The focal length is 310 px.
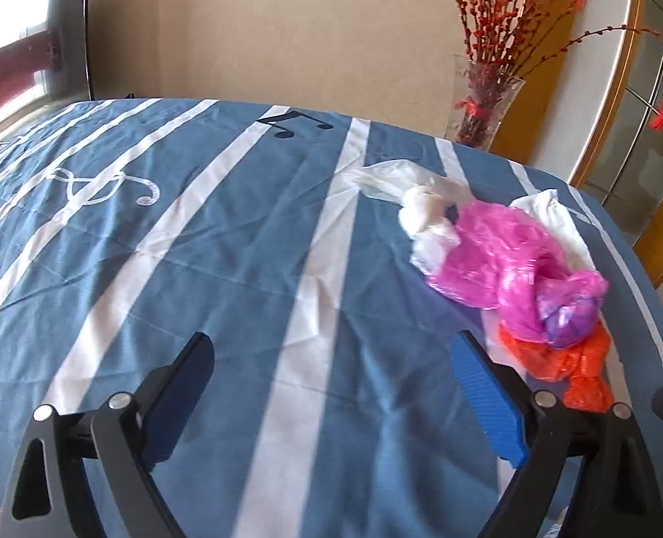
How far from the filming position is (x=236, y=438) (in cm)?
13.1

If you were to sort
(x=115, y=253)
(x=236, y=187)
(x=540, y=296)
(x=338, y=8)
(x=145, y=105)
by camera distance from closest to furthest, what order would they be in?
(x=540, y=296)
(x=115, y=253)
(x=236, y=187)
(x=145, y=105)
(x=338, y=8)

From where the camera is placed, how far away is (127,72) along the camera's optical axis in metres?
0.739

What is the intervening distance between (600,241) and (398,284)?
347 mm

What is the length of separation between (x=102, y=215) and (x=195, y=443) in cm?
21.5

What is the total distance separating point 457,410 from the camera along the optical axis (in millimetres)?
153

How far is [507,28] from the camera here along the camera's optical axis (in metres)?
0.307

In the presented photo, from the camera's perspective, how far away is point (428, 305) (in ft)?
0.673

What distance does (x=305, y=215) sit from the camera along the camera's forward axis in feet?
0.838

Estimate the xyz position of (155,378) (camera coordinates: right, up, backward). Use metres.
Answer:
(-0.051, -0.032, -0.076)

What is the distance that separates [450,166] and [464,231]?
186mm

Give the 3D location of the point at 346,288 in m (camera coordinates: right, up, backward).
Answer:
(0.010, -0.013, -0.206)

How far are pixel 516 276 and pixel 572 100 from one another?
869mm

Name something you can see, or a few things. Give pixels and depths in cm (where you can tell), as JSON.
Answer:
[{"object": "dark screen", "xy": [31, 39]}, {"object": "blue striped tablecloth", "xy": [183, 277], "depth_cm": 19.3}, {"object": "orange bag", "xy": [569, 363], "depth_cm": 15.7}, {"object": "pink bag", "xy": [503, 252], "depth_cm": 20.0}]

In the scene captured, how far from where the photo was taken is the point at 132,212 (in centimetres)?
23.0

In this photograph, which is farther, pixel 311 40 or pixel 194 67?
pixel 194 67

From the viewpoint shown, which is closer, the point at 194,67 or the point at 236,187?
the point at 236,187

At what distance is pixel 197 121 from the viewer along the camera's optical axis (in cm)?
38.0
